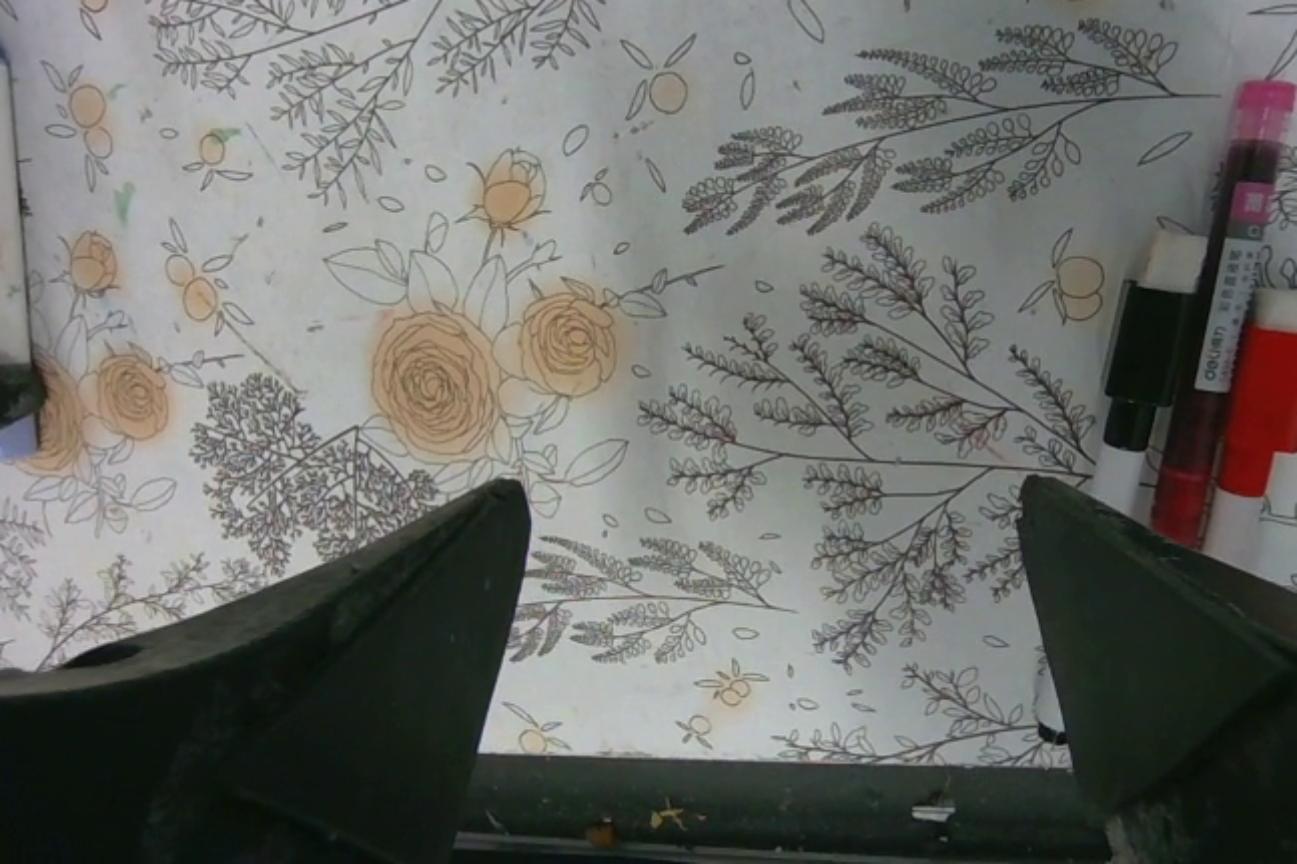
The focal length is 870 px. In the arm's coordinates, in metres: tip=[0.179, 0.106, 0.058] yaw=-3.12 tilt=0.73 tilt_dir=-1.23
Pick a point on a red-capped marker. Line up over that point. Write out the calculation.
Red-capped marker: pixel (1277, 343)
Going straight down, the gripper lands at: (838, 428)
Gap right in the image ~ 0.087 m
Gap up in the image ~ 0.024 m
Image right, in the arm's axes = (cos(yaw), sin(yaw)) = (cos(-3.12), sin(-3.12)) = (-1.000, -0.022)
Image up, in the arm's axes = (-sin(yaw), cos(yaw)) = (0.022, -1.000)
Move = gap right * image right + gap up * image up = 0.087 * (-1.000, -0.022) + 0.024 * (0.022, -1.000) = (-0.086, -0.026) m
Goal = tip + move = (0.179, 0.106) + (-0.086, -0.026) = (0.093, 0.080) m
Distance to move = sqrt((-0.086)**2 + (-0.026)**2) = 0.090 m
Lined up before the move (within 0.02 m)? 0.090 >= 0.02, so no
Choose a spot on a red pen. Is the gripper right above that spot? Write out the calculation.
Red pen: pixel (1265, 97)
Going straight down, the gripper lands at: (838, 428)
Gap right in the image ~ 0.082 m
Gap up in the image ~ 0.069 m
Image right, in the arm's axes = (cos(yaw), sin(yaw)) = (cos(-3.12), sin(-3.12)) = (-1.000, -0.022)
Image up, in the arm's axes = (-sin(yaw), cos(yaw)) = (0.022, -1.000)
Move = gap right * image right + gap up * image up = 0.082 * (-1.000, -0.022) + 0.069 * (0.022, -1.000) = (-0.080, -0.071) m
Goal = tip + move = (0.179, 0.106) + (-0.080, -0.071) = (0.099, 0.035) m
Distance to move = sqrt((-0.080)**2 + (-0.071)**2) = 0.107 m
Lined up (within 0.02 m)? 0.107 >= 0.02, so no
